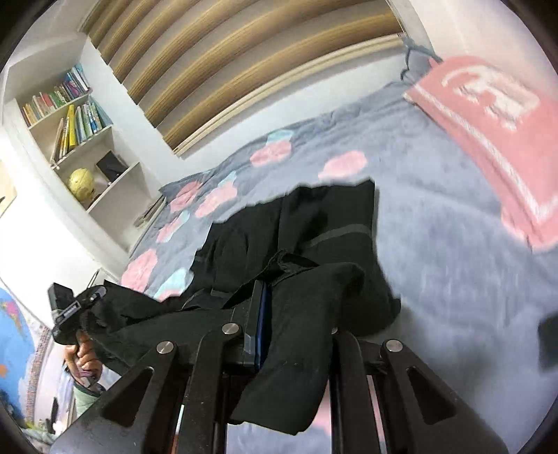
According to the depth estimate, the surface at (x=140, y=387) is 5 cm from the camera.
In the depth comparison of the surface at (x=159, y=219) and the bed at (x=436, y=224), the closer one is the bed at (x=436, y=224).
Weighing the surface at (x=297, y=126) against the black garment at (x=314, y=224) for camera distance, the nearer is the black garment at (x=314, y=224).
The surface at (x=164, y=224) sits 116 cm from the camera.
